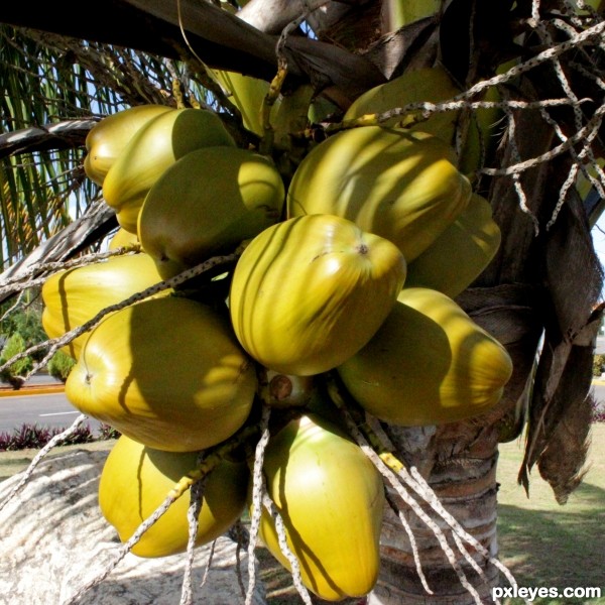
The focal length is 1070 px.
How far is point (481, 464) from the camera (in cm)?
184.4
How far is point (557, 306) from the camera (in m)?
1.719
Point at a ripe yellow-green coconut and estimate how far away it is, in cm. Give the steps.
Location: (164, 375)
Edge pixels: (78, 361), (255, 389)
Apparent span = √((255 − 78)² + (389 − 361)²) = 179 px
Real span ≈ 22.0 cm
Distance = focal length × real span ÷ apparent span = 1070 × 22.0 ÷ 179 = 131.5 cm
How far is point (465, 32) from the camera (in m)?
1.496
